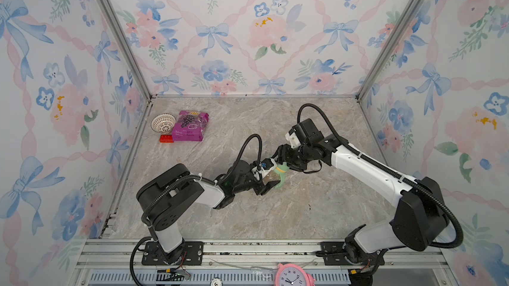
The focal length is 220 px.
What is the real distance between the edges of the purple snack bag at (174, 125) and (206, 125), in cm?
14.4
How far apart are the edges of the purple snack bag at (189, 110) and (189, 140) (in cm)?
15.5
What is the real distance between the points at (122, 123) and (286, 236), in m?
0.855
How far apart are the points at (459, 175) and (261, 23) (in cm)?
88.0
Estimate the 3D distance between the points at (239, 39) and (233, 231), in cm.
80.5
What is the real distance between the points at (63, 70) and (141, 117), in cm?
55.2
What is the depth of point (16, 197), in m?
0.528
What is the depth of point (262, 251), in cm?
77.4
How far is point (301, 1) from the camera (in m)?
0.892
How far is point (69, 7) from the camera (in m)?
0.696
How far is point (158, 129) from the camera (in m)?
1.068
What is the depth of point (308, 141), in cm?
66.0
